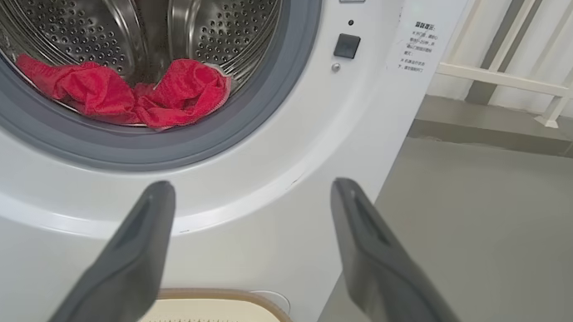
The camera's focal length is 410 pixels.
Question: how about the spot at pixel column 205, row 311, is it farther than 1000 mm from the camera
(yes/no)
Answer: no

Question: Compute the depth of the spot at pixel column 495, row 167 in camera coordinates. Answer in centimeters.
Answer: approximately 158 cm

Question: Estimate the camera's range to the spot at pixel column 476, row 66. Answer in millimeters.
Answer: approximately 1594 mm

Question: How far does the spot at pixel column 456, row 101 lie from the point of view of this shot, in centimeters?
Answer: approximately 166 cm

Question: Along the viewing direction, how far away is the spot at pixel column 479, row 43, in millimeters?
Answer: approximately 1549 mm

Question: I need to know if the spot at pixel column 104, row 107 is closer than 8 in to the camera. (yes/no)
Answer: no

